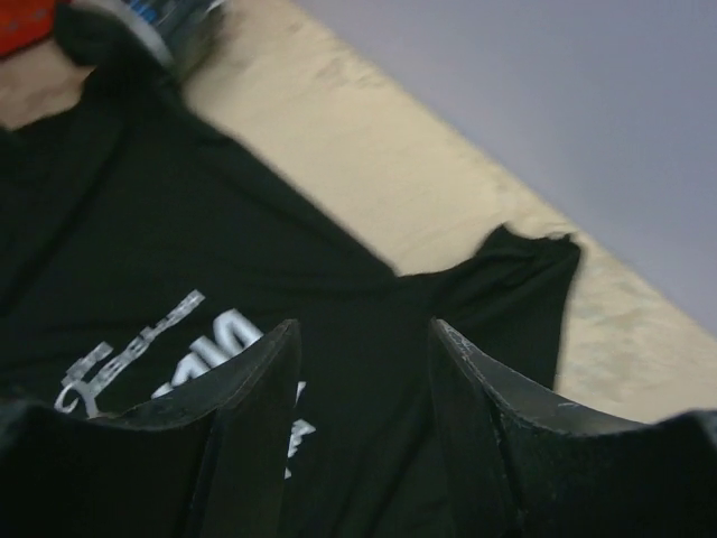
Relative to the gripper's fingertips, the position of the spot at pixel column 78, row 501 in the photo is lower.
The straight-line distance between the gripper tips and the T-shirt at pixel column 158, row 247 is 313 mm.
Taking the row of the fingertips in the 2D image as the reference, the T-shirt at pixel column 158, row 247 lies above it.
